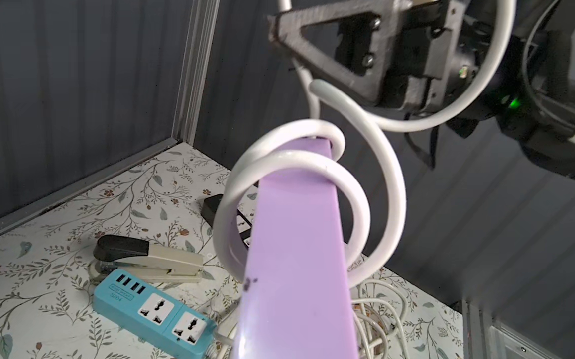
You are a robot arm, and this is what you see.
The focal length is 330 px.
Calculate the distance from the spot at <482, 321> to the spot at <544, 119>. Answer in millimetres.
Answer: 570 mm.
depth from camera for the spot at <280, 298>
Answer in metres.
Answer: 0.089 m.
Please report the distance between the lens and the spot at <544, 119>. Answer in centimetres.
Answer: 23.8 cm.
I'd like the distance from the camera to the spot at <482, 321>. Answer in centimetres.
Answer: 66.4 cm.
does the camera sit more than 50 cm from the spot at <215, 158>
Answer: Yes.
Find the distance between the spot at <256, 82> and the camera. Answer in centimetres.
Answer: 70.4 cm.
